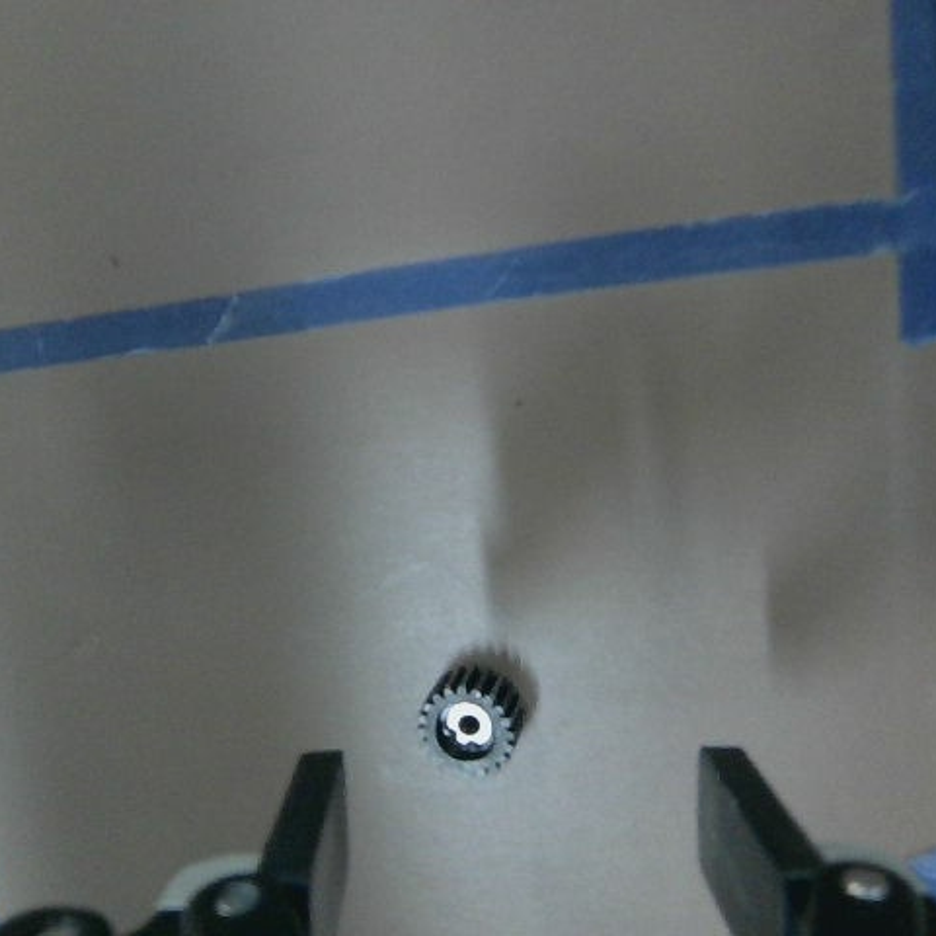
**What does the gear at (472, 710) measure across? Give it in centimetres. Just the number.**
2

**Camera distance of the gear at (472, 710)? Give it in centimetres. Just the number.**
20

